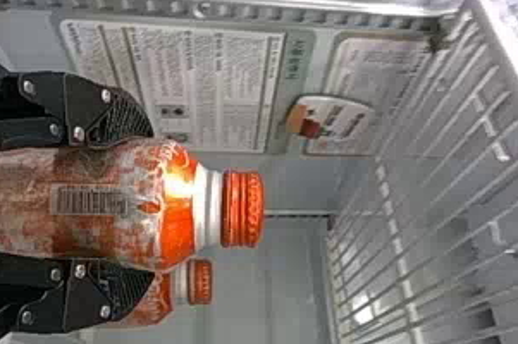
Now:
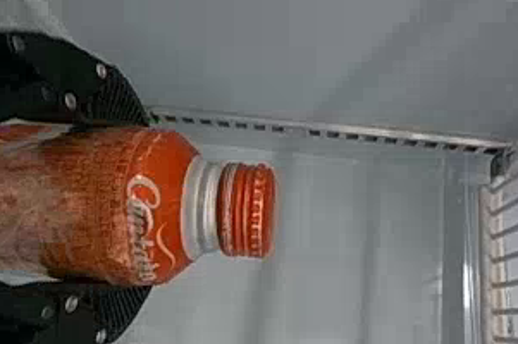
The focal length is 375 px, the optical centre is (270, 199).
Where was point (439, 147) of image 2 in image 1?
[297, 217]
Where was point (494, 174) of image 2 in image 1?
[329, 229]
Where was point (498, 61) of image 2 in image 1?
[310, 176]
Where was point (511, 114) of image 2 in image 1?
[328, 197]
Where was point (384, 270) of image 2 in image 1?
[277, 295]
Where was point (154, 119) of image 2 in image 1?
hidden
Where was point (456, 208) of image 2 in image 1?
[314, 251]
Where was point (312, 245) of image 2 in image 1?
[231, 286]
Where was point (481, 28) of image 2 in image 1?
[297, 165]
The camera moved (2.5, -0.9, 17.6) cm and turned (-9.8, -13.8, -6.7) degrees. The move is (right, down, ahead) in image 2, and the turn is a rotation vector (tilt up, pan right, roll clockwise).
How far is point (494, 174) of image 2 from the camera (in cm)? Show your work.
Match in image 1: (329, 229)
Lens distortion: small
Corrected for the turn = (329, 229) rotated by (9.8, 13.8, 6.7) degrees = (427, 177)
Parallax in x = 427 - 494 = -67 px
Pixels from centre = 427 - 270 = 157 px
Depth = (focal length * move right - pixels from centre * move ahead) / parallax = (375 * 2.5 - 157 * 17.6) / (-67) = (937.5 - 2763.2) / (-67) = -1825.7 / (-67) = 27.2 cm
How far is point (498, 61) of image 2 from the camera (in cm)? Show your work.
Match in image 1: (310, 176)
Lens distortion: small
Corrected for the turn = (310, 176) rotated by (9.8, 13.8, 6.7) degrees = (415, 118)
Parallax in x = 415 - 498 = -83 px
Pixels from centre = 415 - 270 = 145 px
Depth = (focal length * move right - pixels from centre * move ahead) / parallax = (375 * 2.5 - 145 * 17.6) / (-83) = (937.5 - 2552) / (-83) = -1614.5 / (-83) = 19.5 cm
